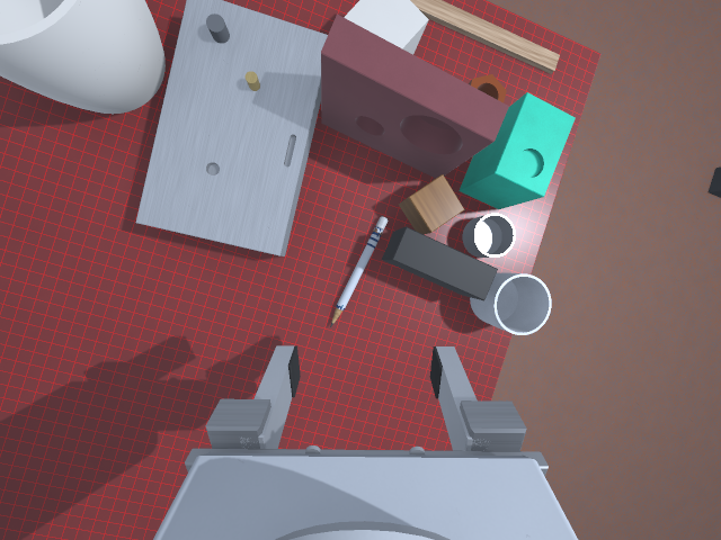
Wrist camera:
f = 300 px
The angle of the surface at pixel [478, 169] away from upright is 0°.
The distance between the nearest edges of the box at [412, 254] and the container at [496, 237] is 0.010m.
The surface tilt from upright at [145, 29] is 7°.
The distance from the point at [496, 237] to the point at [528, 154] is 0.076m.
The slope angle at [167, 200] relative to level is 0°.
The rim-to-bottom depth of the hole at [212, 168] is 0.005m.
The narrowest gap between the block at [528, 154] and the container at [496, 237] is 0.011m.
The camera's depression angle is 83°.
